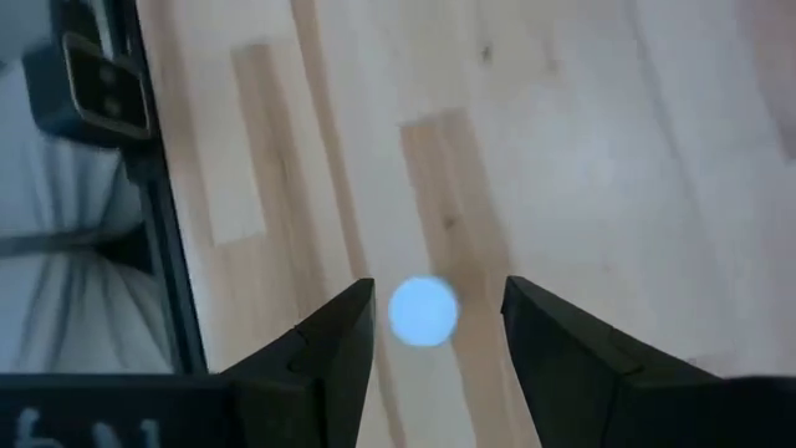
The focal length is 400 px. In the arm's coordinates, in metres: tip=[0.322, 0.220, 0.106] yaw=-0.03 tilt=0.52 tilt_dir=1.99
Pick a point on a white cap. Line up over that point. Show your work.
White cap: pixel (423, 310)
Where the gripper would land: (472, 280)
Gap right in the picture ≈ -0.014 m
Gap up in the picture ≈ -0.009 m
Picture right, in the arm's axes = (cos(yaw), sin(yaw)) = (cos(-0.03), sin(-0.03)) = (1.000, -0.030)
Picture up, in the arm's axes = (-sin(yaw), cos(yaw)) = (0.030, 1.000)
Move = gap right × picture right + gap up × picture up = -0.014 × (1.000, -0.030) + (-0.009) × (0.030, 1.000) = (-0.014, -0.009) m
Target = tip + move = (0.322, 0.220) + (-0.014, -0.009) = (0.308, 0.211) m
Length of the move = √((-0.014)² + (-0.009)²) = 0.017 m
Lined up to begin with (within 0.02 m)? 0.017 < 0.02, so yes
